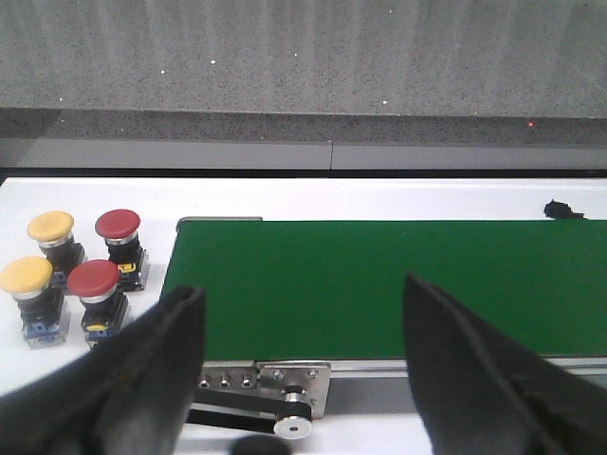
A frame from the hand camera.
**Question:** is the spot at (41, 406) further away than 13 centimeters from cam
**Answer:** no

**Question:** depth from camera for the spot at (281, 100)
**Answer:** 57.6 centimeters

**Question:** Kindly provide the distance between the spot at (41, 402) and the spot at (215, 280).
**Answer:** 31.8 centimeters

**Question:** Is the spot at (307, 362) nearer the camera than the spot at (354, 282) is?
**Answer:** yes

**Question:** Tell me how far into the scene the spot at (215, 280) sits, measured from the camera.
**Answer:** 37.8 centimeters

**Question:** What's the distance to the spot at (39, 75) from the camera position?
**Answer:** 60.6 centimeters

